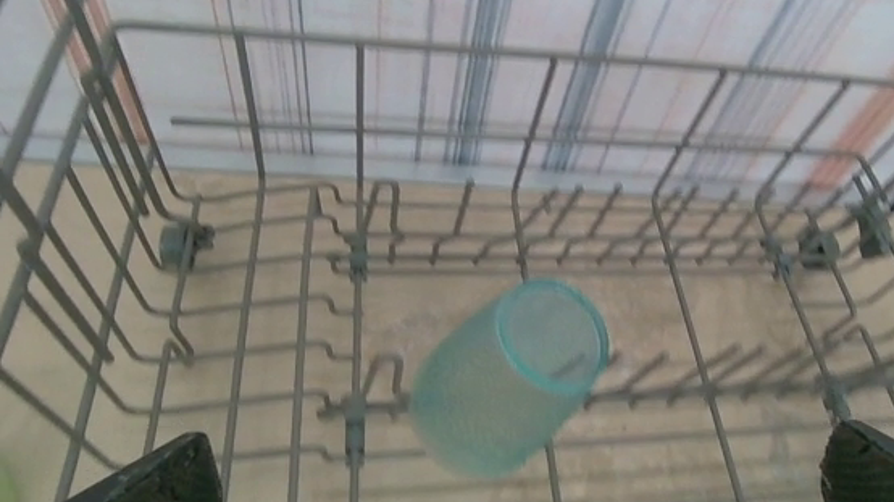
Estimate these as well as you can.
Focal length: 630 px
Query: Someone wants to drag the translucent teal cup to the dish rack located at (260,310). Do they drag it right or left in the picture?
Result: left
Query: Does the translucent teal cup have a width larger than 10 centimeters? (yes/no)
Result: No
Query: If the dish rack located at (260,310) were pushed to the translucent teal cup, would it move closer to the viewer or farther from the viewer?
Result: closer
